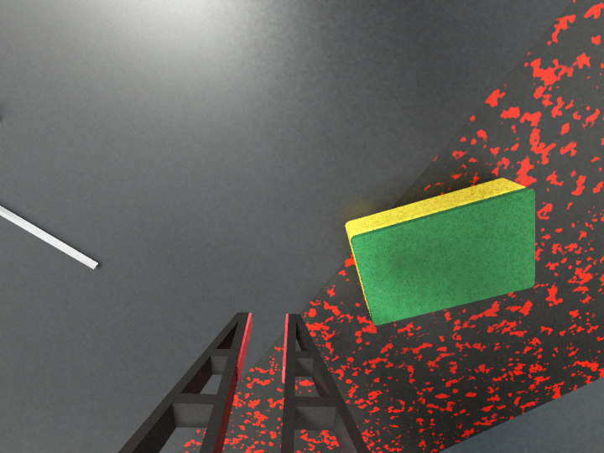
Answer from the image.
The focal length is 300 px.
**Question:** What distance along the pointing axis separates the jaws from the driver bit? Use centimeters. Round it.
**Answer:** 9 centimetres

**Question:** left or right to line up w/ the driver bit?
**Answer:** Left

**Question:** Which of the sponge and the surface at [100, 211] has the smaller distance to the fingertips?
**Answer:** The sponge

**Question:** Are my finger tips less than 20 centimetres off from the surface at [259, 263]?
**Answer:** Yep

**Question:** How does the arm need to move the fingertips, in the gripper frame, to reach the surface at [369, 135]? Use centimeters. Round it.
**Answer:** Right by 6 centimetres, up by 7 centimetres, forward by 9 centimetres

